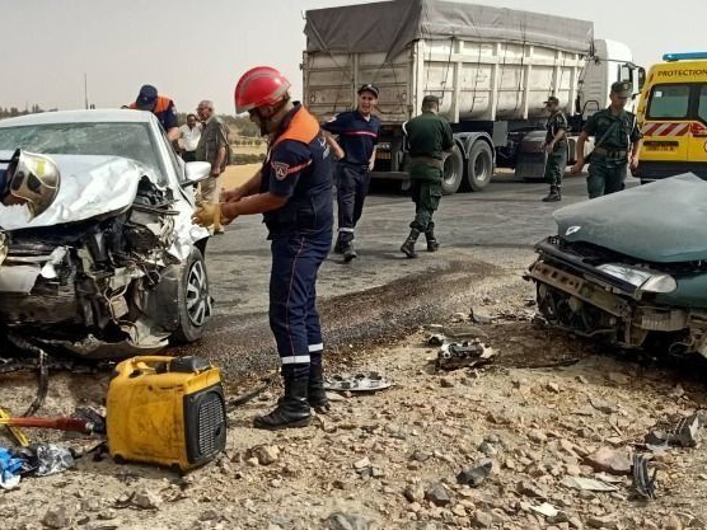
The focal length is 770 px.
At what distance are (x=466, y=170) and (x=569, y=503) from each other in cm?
1272

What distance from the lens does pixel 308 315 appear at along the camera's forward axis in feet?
14.0

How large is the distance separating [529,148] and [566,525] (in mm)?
14530

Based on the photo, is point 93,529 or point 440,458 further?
point 440,458

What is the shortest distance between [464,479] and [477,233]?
7.07 m

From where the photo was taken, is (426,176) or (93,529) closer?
(93,529)

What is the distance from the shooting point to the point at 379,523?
10.0 feet

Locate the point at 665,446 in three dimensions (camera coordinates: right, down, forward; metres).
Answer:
(1.55, 0.91, 3.94)

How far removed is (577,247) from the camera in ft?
17.0

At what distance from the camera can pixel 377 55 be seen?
45.5 feet

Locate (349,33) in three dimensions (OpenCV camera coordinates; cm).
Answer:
(-8, -419, 1402)

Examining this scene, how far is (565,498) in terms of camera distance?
11.0ft

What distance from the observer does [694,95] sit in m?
12.5

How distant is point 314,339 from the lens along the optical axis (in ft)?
14.0

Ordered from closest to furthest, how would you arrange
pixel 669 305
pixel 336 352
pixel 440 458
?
1. pixel 440 458
2. pixel 669 305
3. pixel 336 352

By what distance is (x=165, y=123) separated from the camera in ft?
30.6

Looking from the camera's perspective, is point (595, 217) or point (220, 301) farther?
point (220, 301)

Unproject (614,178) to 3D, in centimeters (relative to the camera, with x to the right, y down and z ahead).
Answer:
(281, -93, 848)

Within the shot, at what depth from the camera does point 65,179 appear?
4.66 meters

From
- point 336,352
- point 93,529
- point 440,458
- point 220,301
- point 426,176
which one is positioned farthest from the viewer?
point 426,176

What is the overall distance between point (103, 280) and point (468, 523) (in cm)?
240

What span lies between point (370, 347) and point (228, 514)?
2.54 m

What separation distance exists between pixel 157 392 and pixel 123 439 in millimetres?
288
